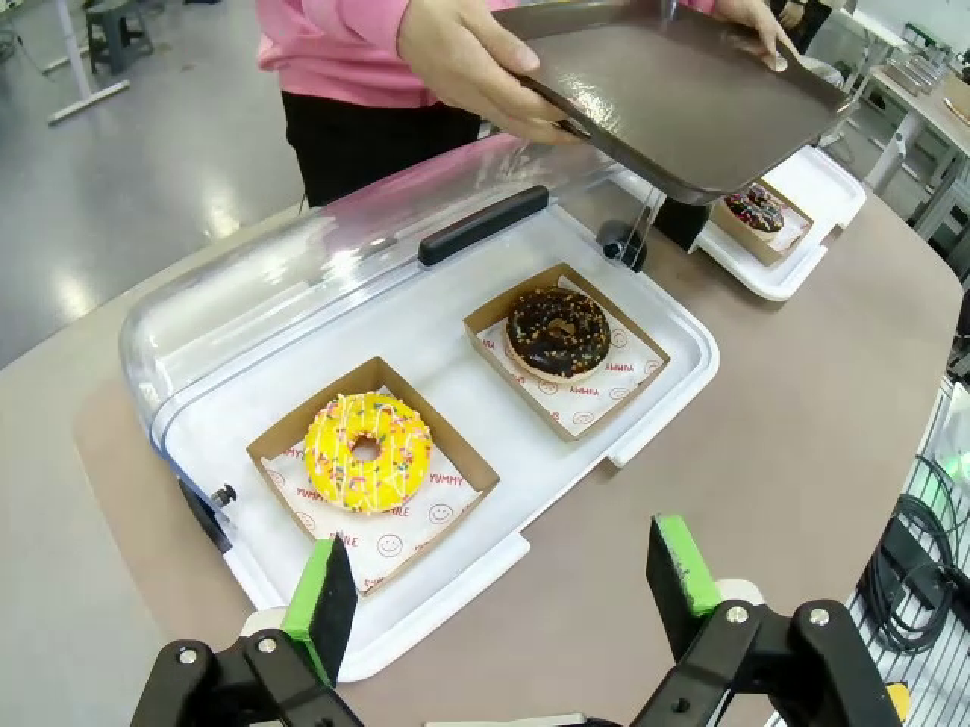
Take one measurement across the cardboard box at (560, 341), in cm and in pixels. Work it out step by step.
Real size ≈ 14.6 cm
Opposite edges: (508, 289), (624, 405)
Size in the image = √((624 - 508)² + (405 - 289)²) = 164 px
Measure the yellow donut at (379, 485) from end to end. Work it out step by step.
Real size ≈ 9.3 cm
Opposite edges: (305, 452), (431, 452)
Size in the image = 431 - 305 = 126 px
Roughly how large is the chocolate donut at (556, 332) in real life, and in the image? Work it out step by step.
Real size ≈ 9.3 cm
Opposite edges: (506, 334), (610, 334)
Size in the image = 610 - 506 = 104 px
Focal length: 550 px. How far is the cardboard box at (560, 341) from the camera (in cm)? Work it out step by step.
Distance from the camera = focal length × real size / size in the image = 550 × 14.6 / 164 = 49.0 cm
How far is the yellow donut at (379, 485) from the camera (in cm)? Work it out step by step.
Distance from the camera = focal length × real size / size in the image = 550 × 9.3 / 126 = 40.6 cm
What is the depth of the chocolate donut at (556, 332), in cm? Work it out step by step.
Distance from the camera = focal length × real size / size in the image = 550 × 9.3 / 104 = 49.2 cm
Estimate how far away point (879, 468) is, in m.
0.483
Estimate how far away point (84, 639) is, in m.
0.324
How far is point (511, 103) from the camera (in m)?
0.318
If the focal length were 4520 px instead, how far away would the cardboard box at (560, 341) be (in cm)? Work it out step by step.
Distance from the camera = focal length × real size / size in the image = 4520 × 14.6 / 164 = 402.4 cm
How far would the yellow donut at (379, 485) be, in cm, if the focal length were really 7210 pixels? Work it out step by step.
Distance from the camera = focal length × real size / size in the image = 7210 × 9.3 / 126 = 532.2 cm
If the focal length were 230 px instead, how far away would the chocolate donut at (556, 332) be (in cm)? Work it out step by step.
Distance from the camera = focal length × real size / size in the image = 230 × 9.3 / 104 = 20.6 cm
